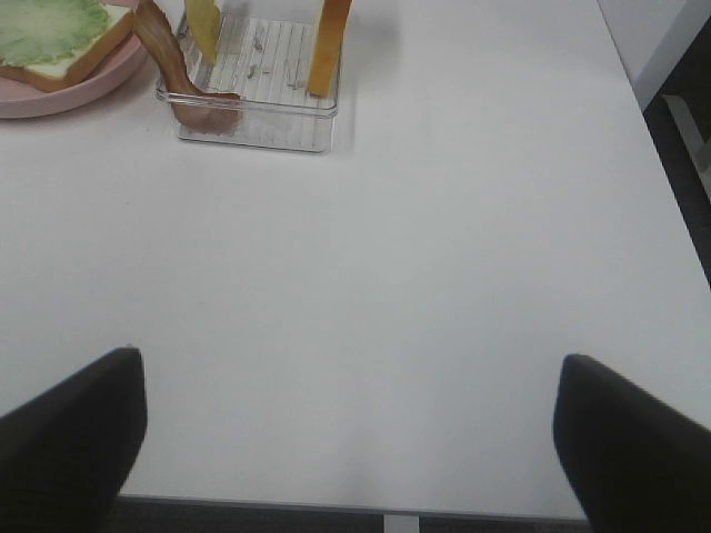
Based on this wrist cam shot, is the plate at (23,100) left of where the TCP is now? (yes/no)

Yes

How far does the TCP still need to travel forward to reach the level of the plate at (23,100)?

Approximately 325 millimeters.

